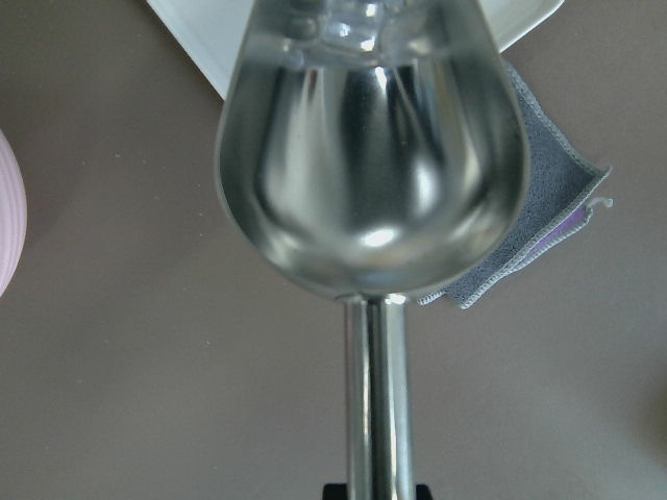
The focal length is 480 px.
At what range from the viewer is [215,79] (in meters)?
0.29

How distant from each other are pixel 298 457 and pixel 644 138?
13.08 inches

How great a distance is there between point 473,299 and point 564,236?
74mm

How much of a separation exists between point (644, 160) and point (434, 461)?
0.26 meters

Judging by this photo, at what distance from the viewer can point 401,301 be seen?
0.392 ft

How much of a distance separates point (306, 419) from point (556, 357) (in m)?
0.19

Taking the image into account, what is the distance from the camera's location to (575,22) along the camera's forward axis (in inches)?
11.78

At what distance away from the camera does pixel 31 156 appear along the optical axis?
1.015ft

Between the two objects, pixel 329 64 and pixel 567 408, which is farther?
pixel 567 408

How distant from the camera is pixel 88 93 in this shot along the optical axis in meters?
0.30

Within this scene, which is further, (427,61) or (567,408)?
(567,408)

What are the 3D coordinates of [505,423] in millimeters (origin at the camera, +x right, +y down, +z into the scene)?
(130, 133, 365)

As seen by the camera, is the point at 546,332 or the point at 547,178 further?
the point at 546,332

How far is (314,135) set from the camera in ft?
0.42

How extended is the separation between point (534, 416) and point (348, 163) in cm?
31.9

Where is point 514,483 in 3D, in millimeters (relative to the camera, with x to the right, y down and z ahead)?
(141, 186, 379)

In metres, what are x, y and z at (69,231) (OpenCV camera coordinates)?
(-0.177, -0.011, 0.322)

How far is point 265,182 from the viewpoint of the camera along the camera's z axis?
0.428 feet

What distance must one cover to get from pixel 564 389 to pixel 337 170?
317 millimetres

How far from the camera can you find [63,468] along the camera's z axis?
36.4 centimetres

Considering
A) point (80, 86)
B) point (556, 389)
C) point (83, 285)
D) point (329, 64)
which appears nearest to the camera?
point (329, 64)

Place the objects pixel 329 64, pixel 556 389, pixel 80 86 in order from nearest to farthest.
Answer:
pixel 329 64, pixel 80 86, pixel 556 389

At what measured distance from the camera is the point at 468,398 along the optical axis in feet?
1.18
